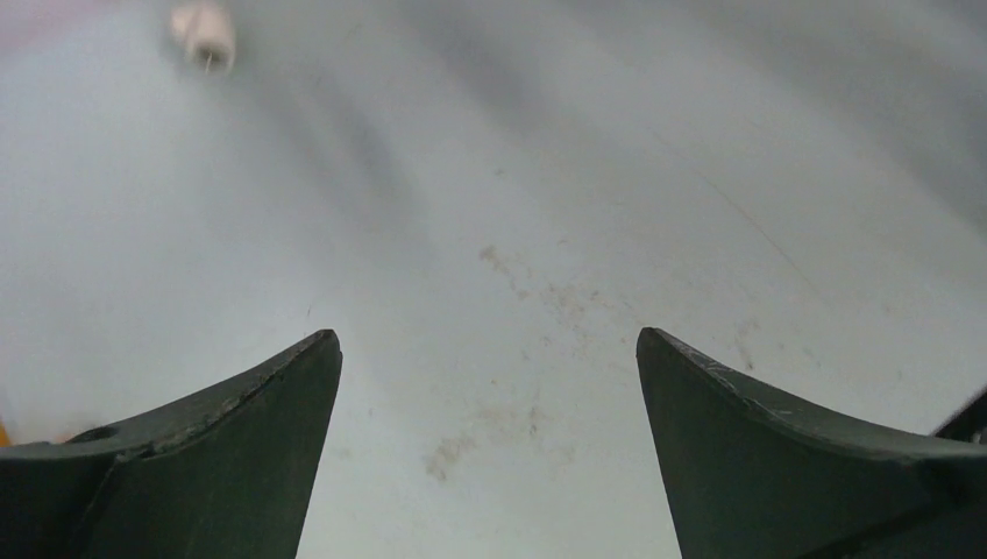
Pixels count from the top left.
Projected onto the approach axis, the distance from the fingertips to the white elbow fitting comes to 34.9 cm.
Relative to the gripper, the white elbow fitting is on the left.
